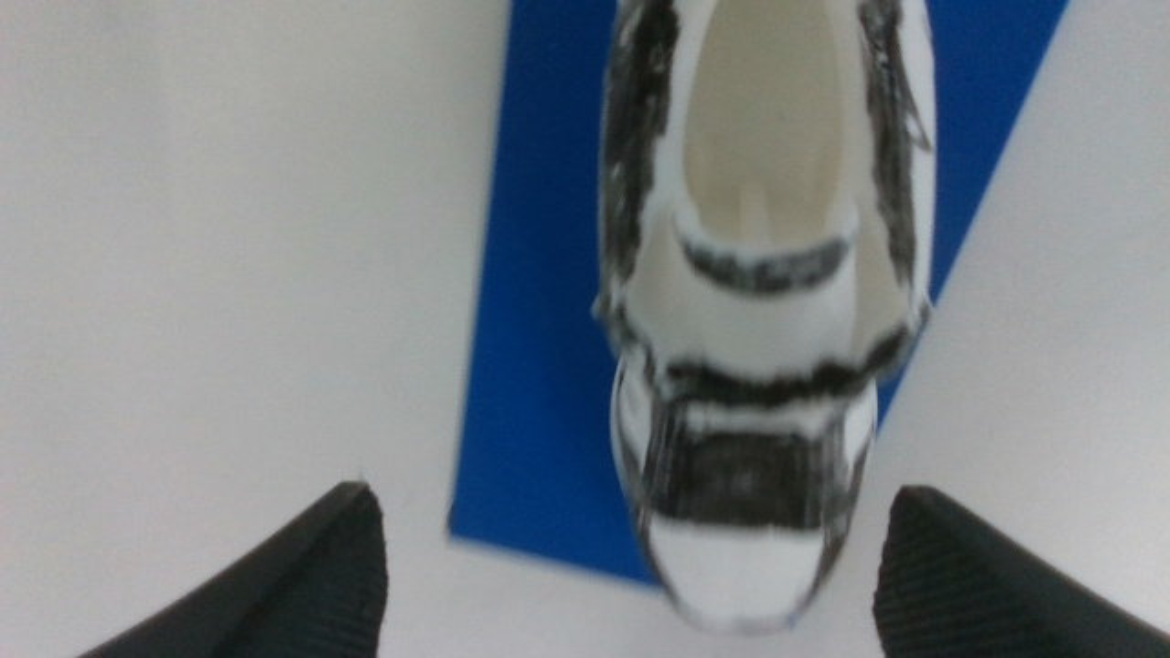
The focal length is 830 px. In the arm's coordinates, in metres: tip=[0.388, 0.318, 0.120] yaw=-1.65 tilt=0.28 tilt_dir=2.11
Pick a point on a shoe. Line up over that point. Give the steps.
Shoe: at (759, 311)
Where the gripper would land: (678, 372)
Gap right in the picture ≈ 0.013 m
Gap up in the picture ≈ 0.015 m
Picture right, in the arm's axes = (cos(yaw), sin(yaw)) = (cos(-1.65), sin(-1.65)) = (-0.079, -0.997)
Picture up, in the arm's axes = (-sin(yaw), cos(yaw)) = (0.997, -0.079)
Move = gap right × picture right + gap up × picture up = 0.013 × (-0.079, -0.997) + 0.015 × (0.997, -0.079) = (0.014, -0.014) m
Target = tip + move = (0.388, 0.318) + (0.014, -0.014) = (0.402, 0.304) m
Distance to move = √(0.014² + (-0.014)²) = 0.01980 m
Lined up before moving (within 0.02 m)? 0.01980 < 0.02, so yes
